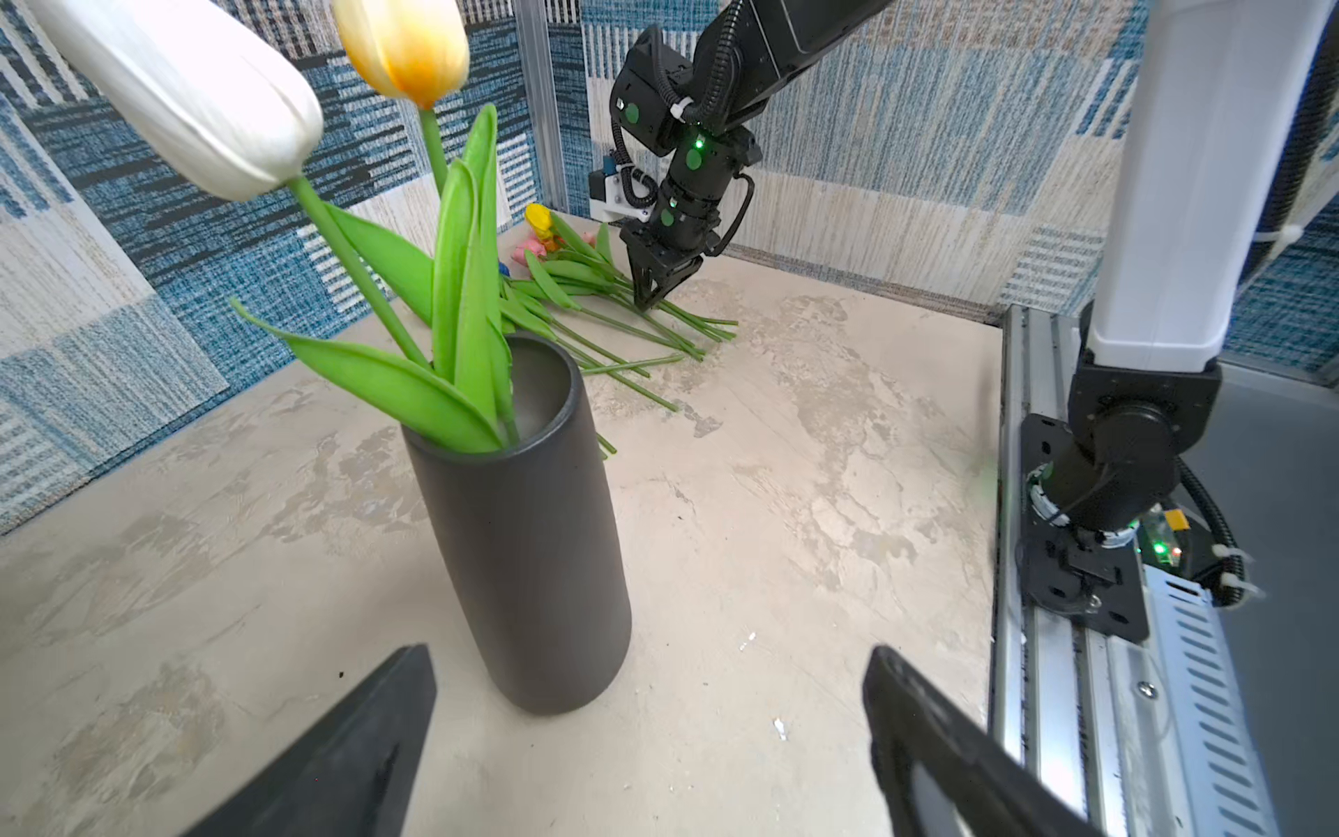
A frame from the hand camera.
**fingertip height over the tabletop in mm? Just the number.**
233

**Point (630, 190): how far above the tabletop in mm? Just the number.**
152

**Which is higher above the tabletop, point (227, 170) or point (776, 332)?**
point (227, 170)

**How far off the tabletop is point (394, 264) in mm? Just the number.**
263

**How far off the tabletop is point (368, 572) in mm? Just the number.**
0

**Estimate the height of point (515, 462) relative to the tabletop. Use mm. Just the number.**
211

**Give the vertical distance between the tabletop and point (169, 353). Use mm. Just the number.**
50

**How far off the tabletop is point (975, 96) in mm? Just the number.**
207

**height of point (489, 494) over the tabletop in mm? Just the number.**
199

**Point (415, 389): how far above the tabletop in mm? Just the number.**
235

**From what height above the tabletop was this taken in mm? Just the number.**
334

